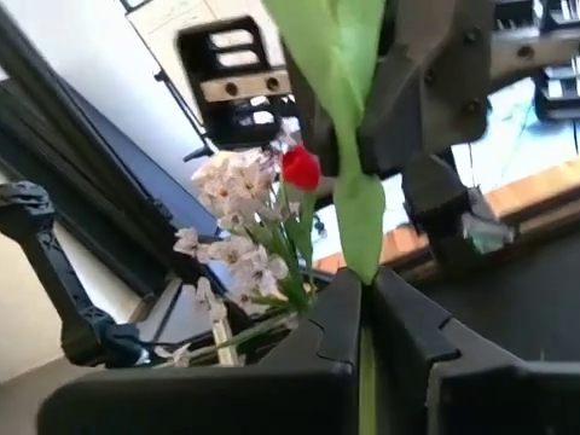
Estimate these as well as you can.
**Question:** How far is the spot at [146, 157] from me, looking through this camera? Roughly is fine.
**Answer:** About 322 centimetres

**Question:** Say the depth of the spot at [100, 242]. Roughly is fine.
**Answer:** About 296 centimetres

**Question:** How far back from the lens is the spot at [402, 18]? Roughly is fine.
**Answer:** About 12 centimetres

**Question:** Along the viewing direction, how far away is the spot at [0, 126]? Roughly is fine.
**Answer:** About 265 centimetres

**Question:** Check whether the spot at [111, 330] lies at a greater depth than the spot at [4, 139].
**Answer:** Nope

**Question:** Estimate how far from the lens the spot at [392, 299] is. Roughly is fine.
**Answer:** About 8 centimetres

**Question:** How distant is the spot at [111, 330] from the spot at [100, 242]? Roughly is fine.
**Answer:** About 248 centimetres

